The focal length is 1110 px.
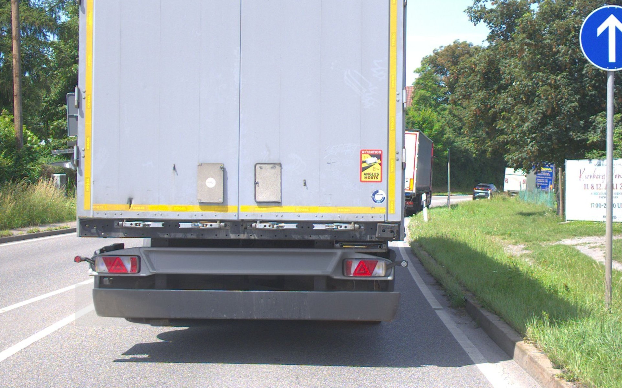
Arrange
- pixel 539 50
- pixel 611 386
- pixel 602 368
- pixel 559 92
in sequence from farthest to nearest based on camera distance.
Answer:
pixel 539 50 > pixel 559 92 > pixel 602 368 > pixel 611 386

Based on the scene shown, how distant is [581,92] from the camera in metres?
35.0

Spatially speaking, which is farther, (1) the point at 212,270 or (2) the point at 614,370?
(1) the point at 212,270

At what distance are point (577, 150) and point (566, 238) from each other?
340 inches

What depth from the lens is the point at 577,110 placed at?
34.6 meters

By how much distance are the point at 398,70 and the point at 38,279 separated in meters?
8.94

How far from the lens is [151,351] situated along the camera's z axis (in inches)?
369

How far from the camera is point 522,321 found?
9907 mm

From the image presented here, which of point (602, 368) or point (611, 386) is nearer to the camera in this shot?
point (611, 386)

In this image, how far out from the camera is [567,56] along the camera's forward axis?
34.7 meters

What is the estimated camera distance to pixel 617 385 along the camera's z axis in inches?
266

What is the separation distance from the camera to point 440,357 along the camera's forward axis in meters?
9.41

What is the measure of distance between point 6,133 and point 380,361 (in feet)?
83.7

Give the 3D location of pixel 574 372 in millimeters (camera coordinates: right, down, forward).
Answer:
(1825, 1233, 7722)

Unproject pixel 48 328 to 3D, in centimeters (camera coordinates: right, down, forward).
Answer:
(-257, 131, 1088)

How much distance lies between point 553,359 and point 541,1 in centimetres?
3733

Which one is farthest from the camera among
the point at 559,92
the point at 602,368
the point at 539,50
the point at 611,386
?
the point at 539,50

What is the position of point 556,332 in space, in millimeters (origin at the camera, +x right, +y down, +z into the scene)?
(1996, 1119, 9045)

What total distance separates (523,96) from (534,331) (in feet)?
90.4

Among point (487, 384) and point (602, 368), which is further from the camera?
point (487, 384)

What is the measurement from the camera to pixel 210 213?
28.0 ft

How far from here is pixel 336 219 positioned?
8593mm

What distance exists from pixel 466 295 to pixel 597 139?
23.2 meters
